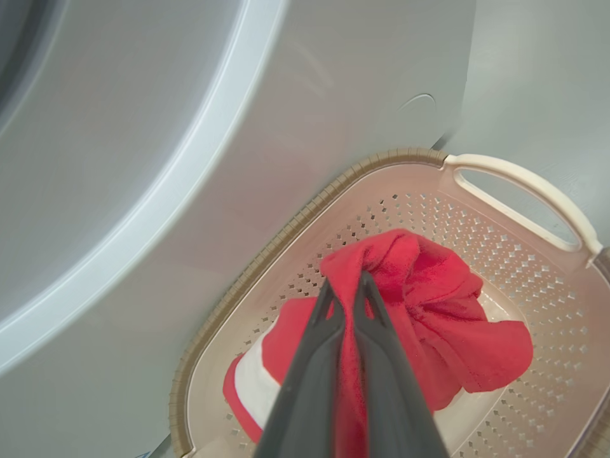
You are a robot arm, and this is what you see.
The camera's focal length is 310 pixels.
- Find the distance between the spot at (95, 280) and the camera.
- Roughly 18.6 cm from the viewpoint.
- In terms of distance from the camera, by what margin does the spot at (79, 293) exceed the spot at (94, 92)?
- I'd say 4.7 cm.
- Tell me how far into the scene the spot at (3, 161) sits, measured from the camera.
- I'd estimate 13.5 cm.
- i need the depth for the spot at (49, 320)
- About 18.2 cm from the camera.
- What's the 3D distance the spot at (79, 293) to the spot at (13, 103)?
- Close to 10.4 cm.
